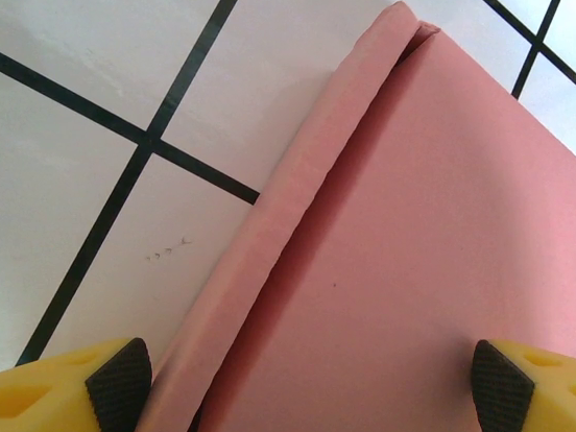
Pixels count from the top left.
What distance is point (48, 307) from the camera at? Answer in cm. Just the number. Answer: 10.2
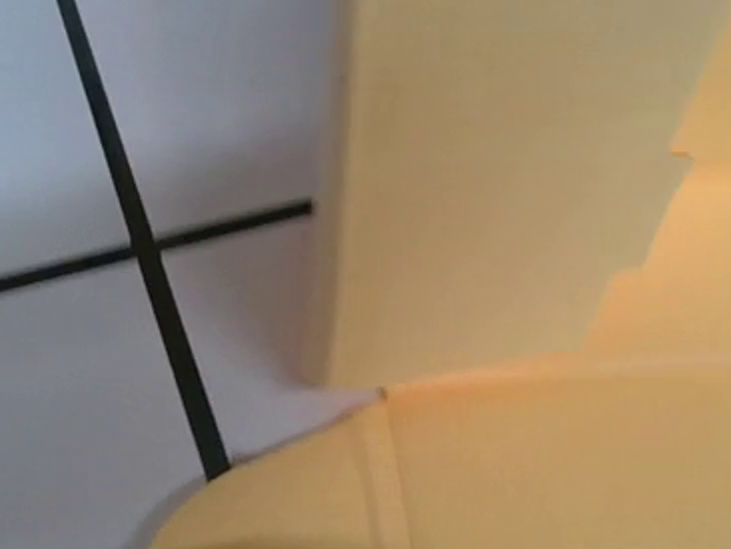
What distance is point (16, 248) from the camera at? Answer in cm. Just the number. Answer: 13.1
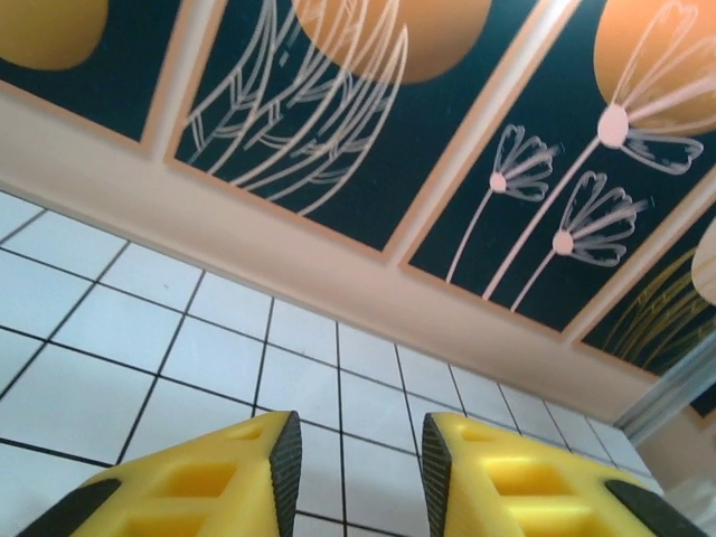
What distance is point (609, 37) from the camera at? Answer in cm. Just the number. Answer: 52.0
